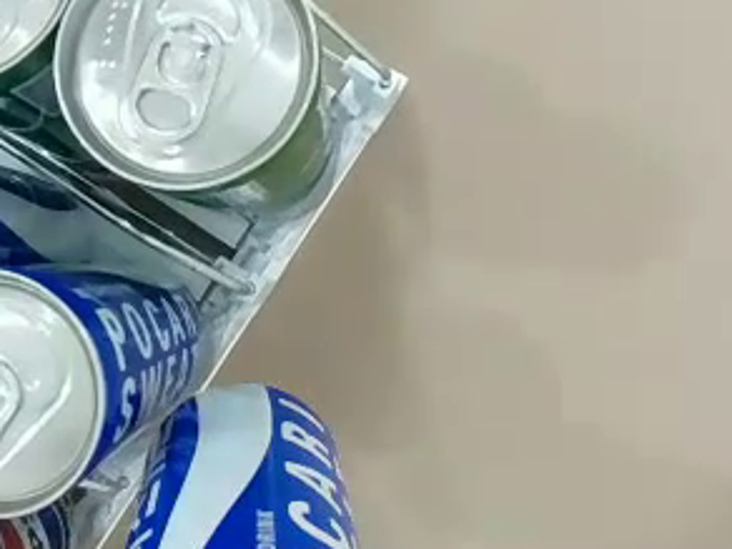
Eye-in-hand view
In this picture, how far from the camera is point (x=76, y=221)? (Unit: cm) 30.4
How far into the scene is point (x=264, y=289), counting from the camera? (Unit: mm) 308
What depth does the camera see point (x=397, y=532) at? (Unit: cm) 31.5
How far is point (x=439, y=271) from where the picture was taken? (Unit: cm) 31.4
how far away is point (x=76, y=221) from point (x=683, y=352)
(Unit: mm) 221
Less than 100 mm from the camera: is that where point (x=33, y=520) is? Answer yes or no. no
